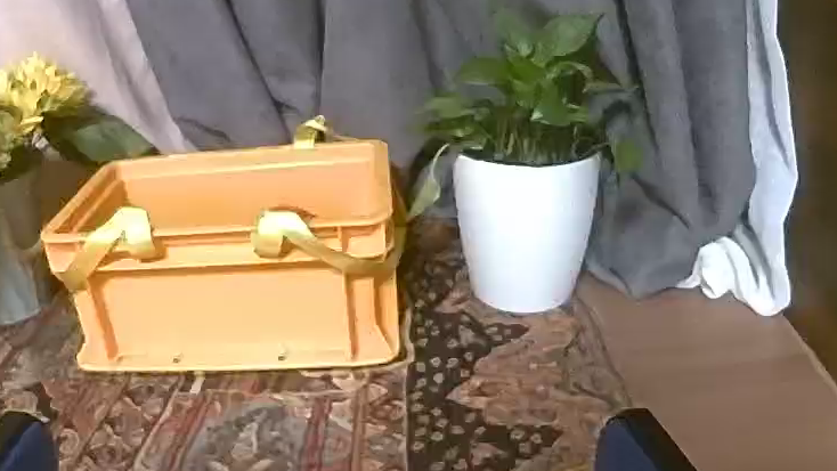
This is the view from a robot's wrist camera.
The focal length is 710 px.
**Question:** Using clock directions with 12 straight ahead, is the orange bin at pixel (260, 257) nearer 3 o'clock or 9 o'clock for someone in front of the camera facing it? Format: JSON
**Answer:** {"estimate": "3 o'clock"}

**Question:** Of left or right, which half of the picture lacks the orange bin at pixel (260, 257)? Format: JSON
**Answer:** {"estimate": "right"}

